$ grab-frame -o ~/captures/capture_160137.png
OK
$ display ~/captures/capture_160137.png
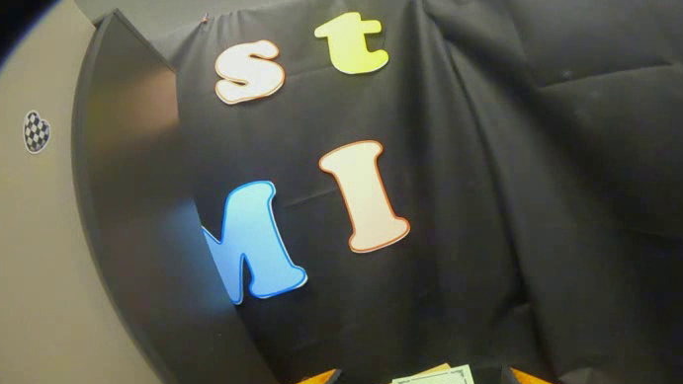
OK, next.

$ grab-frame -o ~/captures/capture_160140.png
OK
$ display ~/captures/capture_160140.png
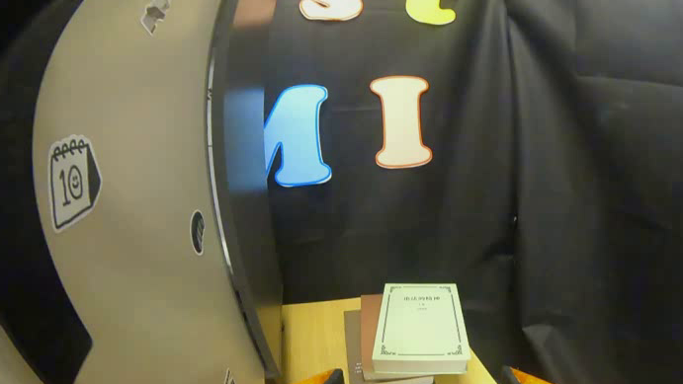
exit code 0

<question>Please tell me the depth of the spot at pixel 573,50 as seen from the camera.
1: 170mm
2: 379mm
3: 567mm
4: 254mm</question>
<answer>3</answer>
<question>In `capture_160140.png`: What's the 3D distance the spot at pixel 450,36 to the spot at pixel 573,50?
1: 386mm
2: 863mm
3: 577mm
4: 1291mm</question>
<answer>1</answer>
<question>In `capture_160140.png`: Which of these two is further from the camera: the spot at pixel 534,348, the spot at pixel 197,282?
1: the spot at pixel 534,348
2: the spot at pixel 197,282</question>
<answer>1</answer>
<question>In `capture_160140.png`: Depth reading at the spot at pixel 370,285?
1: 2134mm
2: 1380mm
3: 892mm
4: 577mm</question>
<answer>3</answer>
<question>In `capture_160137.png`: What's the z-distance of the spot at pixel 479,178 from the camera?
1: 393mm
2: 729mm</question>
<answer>2</answer>
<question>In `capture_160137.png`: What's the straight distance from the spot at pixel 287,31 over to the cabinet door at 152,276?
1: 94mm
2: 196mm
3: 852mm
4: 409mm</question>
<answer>3</answer>
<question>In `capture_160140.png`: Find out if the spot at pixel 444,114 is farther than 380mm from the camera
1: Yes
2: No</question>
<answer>1</answer>
